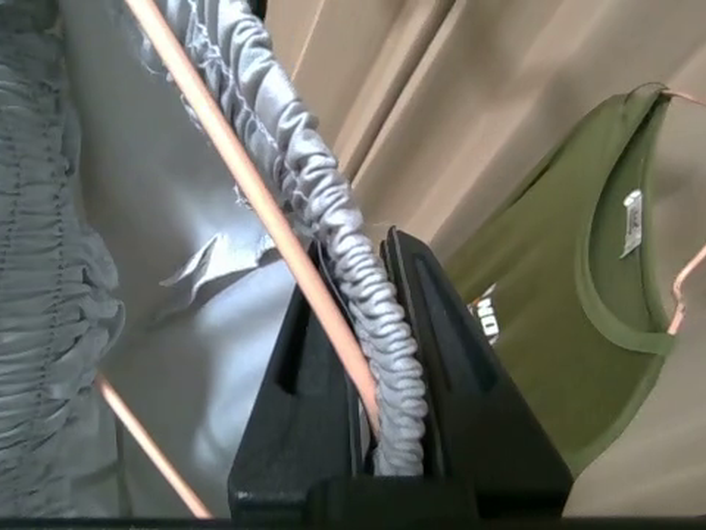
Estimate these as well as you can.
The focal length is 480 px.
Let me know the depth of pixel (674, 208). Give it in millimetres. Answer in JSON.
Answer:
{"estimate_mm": 520}
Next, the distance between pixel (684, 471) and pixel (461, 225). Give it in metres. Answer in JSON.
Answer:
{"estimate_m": 0.442}
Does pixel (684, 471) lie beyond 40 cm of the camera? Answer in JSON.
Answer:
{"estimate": true}
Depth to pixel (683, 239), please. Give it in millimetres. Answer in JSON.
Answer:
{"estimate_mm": 528}
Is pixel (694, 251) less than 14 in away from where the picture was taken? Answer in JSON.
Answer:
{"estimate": false}
